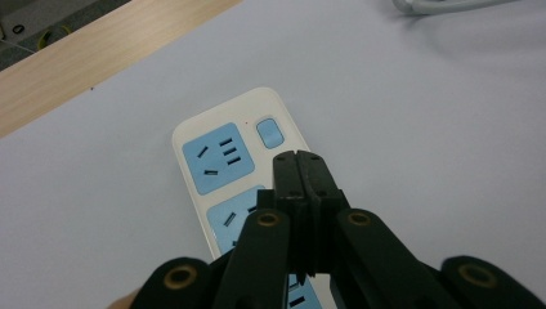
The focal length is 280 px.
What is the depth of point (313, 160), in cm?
11.0
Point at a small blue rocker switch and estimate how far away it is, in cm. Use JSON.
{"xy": [269, 133], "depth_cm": 16.1}
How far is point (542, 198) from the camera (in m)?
0.16
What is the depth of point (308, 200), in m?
0.08
